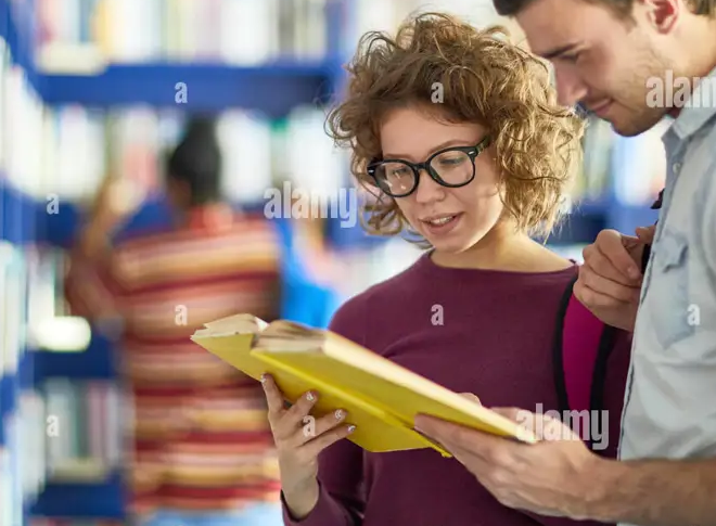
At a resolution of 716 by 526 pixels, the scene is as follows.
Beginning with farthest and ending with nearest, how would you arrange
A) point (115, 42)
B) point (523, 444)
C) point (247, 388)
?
point (115, 42), point (247, 388), point (523, 444)

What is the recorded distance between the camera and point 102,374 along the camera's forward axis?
363cm

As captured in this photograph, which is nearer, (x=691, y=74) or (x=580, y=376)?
(x=691, y=74)

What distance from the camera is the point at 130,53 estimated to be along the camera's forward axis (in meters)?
3.46

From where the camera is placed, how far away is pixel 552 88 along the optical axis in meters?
1.55

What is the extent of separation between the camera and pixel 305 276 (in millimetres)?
2304

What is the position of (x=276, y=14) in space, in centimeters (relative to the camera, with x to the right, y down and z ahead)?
(-29, -87, 349)

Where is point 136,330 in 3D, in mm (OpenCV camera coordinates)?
(-531, 161, 2387)

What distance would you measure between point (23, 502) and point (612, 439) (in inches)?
91.9

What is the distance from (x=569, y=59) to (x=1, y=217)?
176 centimetres

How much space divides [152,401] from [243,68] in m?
1.50

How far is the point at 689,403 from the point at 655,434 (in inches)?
1.9

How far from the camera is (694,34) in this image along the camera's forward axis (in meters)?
1.06

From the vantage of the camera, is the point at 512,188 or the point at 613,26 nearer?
the point at 613,26

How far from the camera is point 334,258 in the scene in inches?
136

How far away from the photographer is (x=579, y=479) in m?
1.00

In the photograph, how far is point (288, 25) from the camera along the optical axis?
3495 millimetres

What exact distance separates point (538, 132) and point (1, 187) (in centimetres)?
149

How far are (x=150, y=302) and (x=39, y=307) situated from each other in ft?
4.05

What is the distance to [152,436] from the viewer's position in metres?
2.36

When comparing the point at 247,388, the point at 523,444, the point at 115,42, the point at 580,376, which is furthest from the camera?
the point at 115,42

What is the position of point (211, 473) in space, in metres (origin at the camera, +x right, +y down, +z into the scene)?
(-0.33, 0.47, 2.24)
